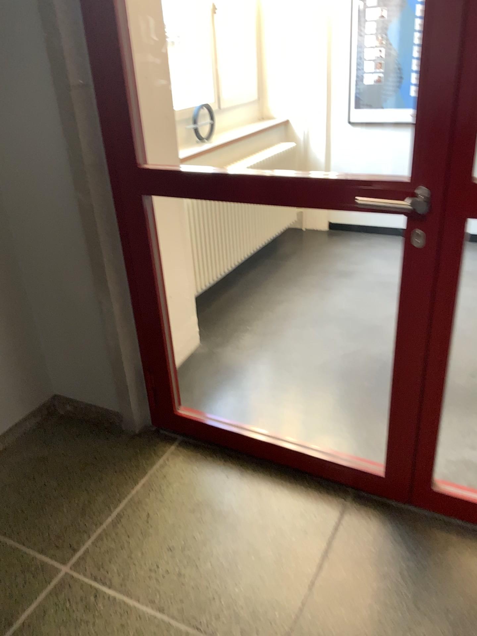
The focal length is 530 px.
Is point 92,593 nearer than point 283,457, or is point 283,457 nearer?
point 92,593

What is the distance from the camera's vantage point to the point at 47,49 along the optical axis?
1.63 meters

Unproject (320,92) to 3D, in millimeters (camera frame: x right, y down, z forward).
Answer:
(607, -1680, 3980)

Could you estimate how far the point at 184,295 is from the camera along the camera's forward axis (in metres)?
2.68

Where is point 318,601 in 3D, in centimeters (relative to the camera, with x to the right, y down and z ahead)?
(23, 82, 153)

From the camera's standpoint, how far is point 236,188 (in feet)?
5.29

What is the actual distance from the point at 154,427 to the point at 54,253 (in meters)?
0.82

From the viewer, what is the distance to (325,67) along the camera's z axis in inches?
153

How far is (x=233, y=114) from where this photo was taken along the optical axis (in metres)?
3.91

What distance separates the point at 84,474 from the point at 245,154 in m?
2.50

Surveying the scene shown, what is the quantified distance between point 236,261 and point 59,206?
166cm

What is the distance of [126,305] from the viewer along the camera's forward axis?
2.00m

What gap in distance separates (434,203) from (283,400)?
1.29 meters

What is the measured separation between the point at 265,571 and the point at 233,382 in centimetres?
103

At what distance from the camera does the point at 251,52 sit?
13.0ft

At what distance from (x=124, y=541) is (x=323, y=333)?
5.19ft

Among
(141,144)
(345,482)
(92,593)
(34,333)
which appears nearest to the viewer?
(92,593)

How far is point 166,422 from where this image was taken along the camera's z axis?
7.25 feet

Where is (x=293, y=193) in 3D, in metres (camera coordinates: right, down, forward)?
(0.15, -0.35, 1.51)

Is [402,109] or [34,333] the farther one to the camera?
[402,109]

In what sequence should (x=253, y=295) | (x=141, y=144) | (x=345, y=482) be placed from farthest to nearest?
(x=253, y=295) > (x=345, y=482) > (x=141, y=144)

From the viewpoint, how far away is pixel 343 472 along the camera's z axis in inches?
74.0
